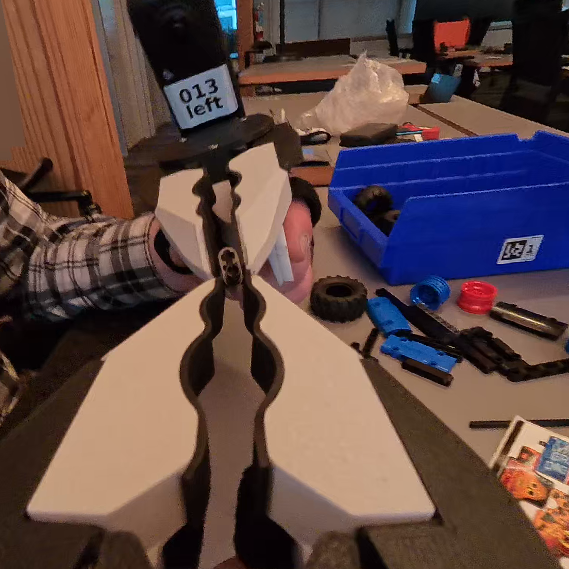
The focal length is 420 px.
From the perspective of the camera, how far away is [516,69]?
102.76 inches

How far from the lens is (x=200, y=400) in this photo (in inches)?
12.57

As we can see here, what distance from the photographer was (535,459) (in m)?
0.28

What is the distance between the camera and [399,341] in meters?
0.38

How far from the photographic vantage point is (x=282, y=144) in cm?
22.4

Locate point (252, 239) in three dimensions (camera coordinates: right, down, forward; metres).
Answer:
(-0.014, -0.016, 0.161)

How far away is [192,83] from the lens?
251 millimetres

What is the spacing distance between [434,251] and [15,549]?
1.485ft

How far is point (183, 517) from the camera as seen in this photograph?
0.07 metres

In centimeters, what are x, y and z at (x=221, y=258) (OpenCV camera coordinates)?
(-2.4, -0.9, 15.2)

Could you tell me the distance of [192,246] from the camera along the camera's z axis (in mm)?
164

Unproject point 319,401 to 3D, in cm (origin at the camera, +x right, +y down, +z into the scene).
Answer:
(0.6, 2.4, 8.3)

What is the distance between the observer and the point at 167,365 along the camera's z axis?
0.292ft
